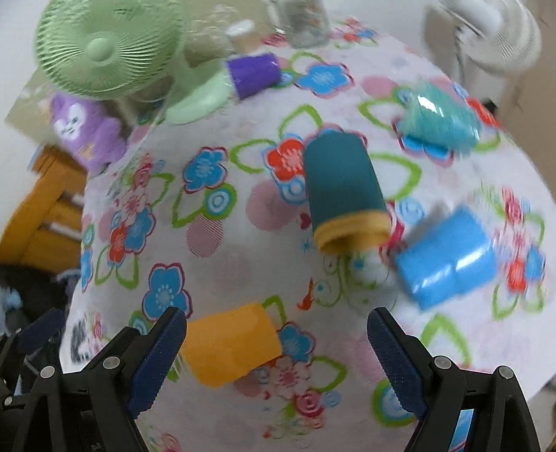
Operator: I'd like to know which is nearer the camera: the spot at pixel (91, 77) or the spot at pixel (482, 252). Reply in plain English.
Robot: The spot at pixel (482, 252), by the look of it.
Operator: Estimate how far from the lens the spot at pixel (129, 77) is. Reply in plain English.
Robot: 24.8 centimeters or so.
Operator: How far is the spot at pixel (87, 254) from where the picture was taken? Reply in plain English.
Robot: Approximately 37.8 centimeters.
